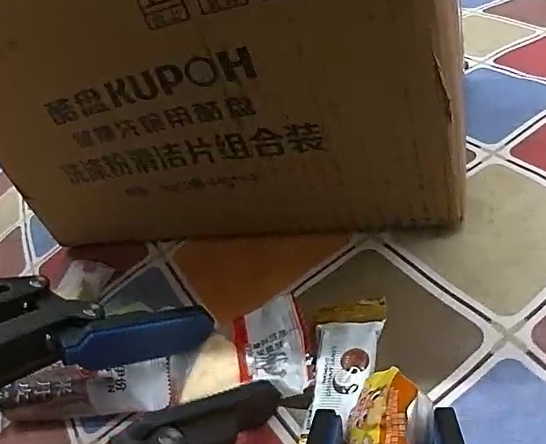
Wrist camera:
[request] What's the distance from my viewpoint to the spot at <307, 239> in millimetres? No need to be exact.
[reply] I'd say 218 mm.
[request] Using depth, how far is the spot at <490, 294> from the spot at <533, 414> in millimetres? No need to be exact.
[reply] 50 mm or so.
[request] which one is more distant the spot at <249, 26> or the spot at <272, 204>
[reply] I think the spot at <272, 204>.
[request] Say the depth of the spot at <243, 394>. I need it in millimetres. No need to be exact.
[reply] I'd estimate 147 mm.
